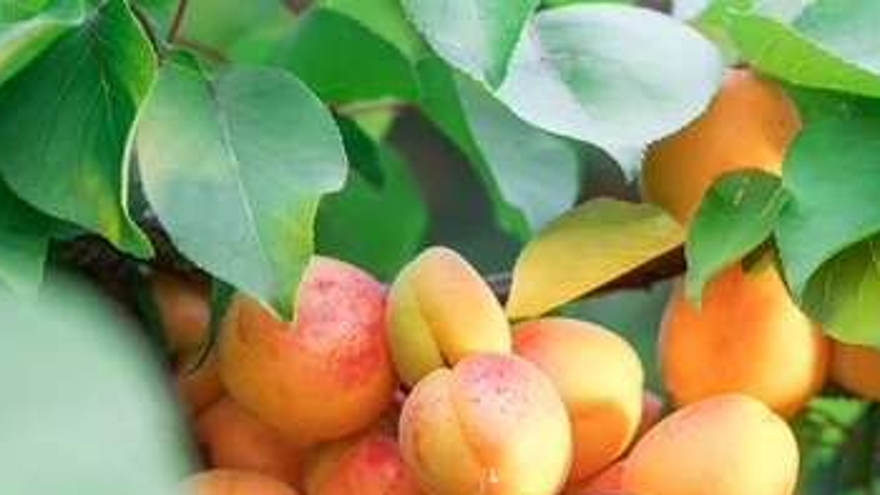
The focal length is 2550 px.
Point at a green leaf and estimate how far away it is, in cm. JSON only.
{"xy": [240, 174], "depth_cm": 59.7}
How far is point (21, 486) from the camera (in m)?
0.307
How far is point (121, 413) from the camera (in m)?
0.312
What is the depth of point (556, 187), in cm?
72.2
